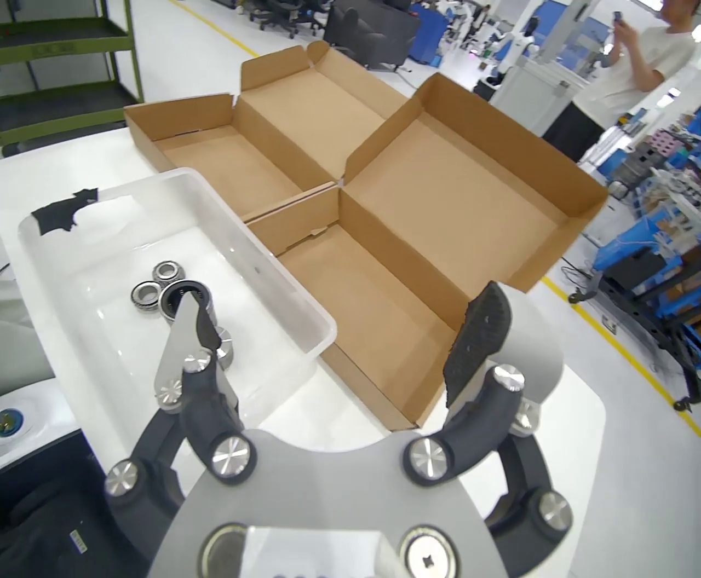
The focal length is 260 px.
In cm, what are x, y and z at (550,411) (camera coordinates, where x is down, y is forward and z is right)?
(21.7, 39.4, 34.0)

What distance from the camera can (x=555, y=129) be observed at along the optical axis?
1.551 meters

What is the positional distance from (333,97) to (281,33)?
3309mm

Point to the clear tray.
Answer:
(274,262)

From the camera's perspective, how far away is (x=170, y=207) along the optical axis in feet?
1.171

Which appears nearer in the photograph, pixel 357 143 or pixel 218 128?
pixel 357 143

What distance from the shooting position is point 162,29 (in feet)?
6.762

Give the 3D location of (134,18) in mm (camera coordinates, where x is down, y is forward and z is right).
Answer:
(-2289, 2062, -1816)

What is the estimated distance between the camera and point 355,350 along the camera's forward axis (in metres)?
0.367

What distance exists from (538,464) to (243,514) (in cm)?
7.9

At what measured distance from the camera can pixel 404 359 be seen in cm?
37.9

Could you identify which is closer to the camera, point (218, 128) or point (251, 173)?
point (251, 173)

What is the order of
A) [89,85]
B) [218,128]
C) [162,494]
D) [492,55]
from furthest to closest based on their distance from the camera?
1. [492,55]
2. [89,85]
3. [218,128]
4. [162,494]

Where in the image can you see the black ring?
[184, 284]

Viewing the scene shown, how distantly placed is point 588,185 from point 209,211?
52.8 cm

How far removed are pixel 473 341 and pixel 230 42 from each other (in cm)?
322.0

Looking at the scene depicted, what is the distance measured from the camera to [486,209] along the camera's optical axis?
15.94 inches

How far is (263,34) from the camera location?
262.0 centimetres

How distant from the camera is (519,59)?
6.599ft
